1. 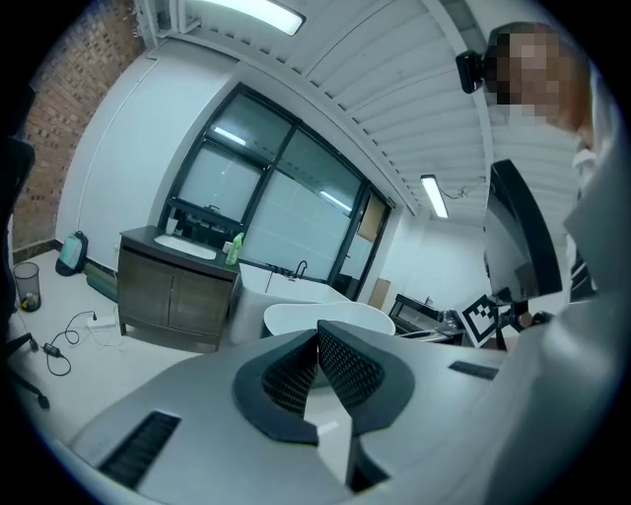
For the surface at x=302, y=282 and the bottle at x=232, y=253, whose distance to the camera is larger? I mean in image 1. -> surface at x=302, y=282
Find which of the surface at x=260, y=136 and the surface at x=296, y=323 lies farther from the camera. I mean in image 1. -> surface at x=260, y=136
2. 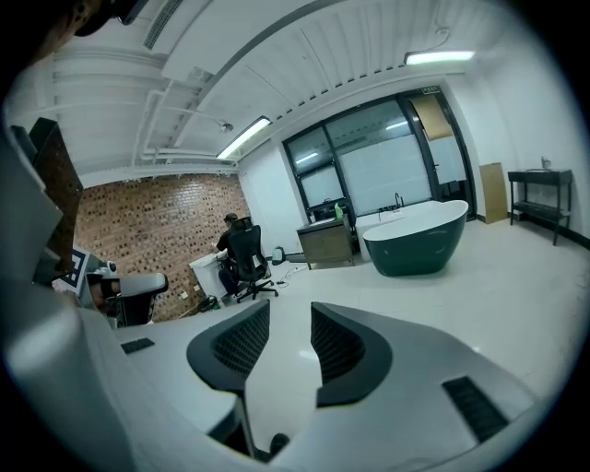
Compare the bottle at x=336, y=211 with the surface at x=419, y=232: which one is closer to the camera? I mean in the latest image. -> surface at x=419, y=232
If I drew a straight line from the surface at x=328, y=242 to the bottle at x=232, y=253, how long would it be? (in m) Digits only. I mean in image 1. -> 1.70
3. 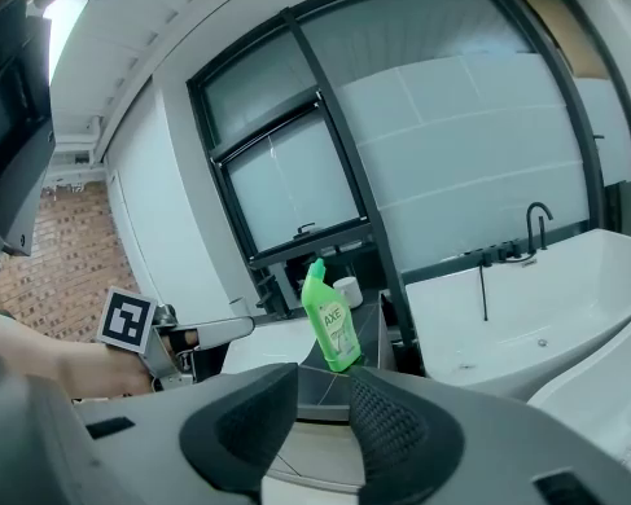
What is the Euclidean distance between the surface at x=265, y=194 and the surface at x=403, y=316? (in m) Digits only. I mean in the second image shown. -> 3.08
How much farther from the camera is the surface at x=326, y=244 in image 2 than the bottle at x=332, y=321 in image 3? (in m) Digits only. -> 1.71
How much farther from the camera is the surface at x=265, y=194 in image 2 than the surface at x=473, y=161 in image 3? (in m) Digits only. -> 2.17
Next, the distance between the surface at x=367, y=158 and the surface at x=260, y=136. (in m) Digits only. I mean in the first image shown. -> 1.57
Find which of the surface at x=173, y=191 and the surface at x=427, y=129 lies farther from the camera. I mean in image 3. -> surface at x=173, y=191
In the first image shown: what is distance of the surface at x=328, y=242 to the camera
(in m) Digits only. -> 2.44
